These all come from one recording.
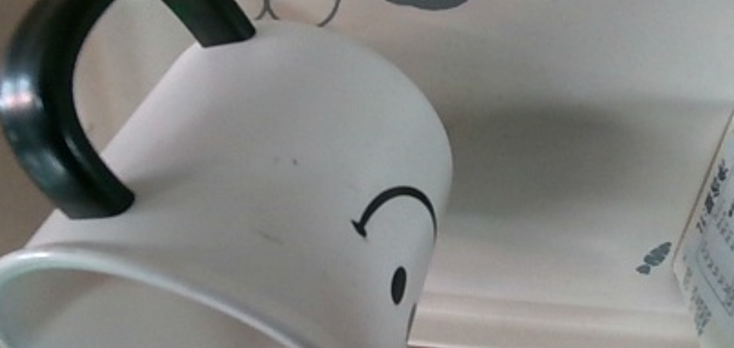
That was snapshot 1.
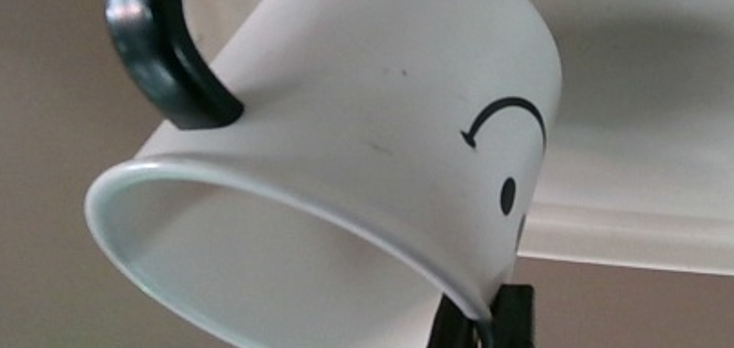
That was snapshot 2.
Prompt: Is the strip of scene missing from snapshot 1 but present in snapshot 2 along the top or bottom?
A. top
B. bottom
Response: B

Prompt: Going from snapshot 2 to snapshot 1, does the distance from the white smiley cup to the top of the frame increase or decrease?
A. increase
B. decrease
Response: A

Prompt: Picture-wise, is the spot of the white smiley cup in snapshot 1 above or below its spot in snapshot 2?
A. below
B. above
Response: A

